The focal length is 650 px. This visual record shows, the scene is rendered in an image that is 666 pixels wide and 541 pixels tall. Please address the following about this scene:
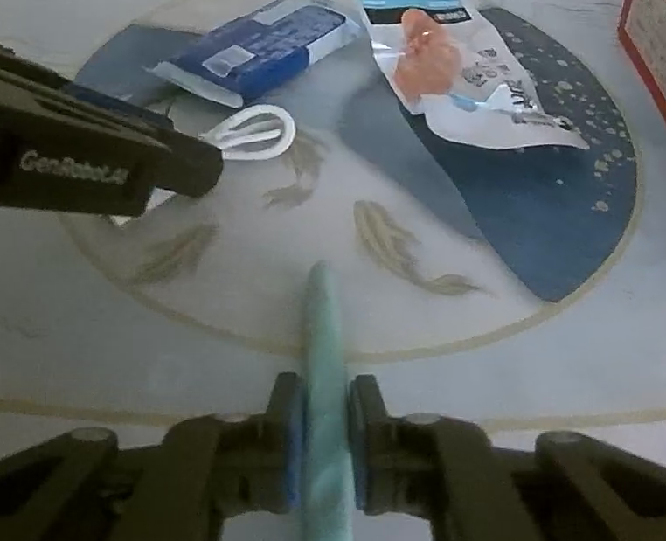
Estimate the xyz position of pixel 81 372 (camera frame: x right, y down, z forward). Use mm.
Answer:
(-73, 31, 179)

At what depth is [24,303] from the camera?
0.19 metres

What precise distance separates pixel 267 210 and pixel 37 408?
0.333 feet

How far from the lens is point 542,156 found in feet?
0.81

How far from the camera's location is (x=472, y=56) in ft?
0.84

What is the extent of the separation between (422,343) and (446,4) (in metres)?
0.18

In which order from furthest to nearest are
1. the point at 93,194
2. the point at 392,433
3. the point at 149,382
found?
the point at 149,382
the point at 93,194
the point at 392,433

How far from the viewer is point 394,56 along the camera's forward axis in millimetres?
267

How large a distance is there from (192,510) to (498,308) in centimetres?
14.5

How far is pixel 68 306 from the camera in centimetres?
19.4

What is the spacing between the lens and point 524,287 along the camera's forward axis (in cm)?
20.5

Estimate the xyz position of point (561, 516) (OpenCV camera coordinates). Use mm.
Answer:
(29, 32, 76)

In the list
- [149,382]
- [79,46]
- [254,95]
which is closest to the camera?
[149,382]

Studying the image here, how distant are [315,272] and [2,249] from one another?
4.35 inches

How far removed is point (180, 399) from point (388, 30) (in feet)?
0.59

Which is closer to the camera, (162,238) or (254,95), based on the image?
(162,238)

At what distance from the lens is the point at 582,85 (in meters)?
0.28

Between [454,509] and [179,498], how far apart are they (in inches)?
1.33

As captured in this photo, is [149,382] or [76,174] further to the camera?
[149,382]

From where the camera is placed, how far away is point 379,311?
19.8 centimetres

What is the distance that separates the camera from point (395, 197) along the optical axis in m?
0.23

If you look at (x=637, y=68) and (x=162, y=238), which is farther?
(x=637, y=68)

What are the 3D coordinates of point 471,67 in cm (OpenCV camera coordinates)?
(5.7, -8.3, 25.3)
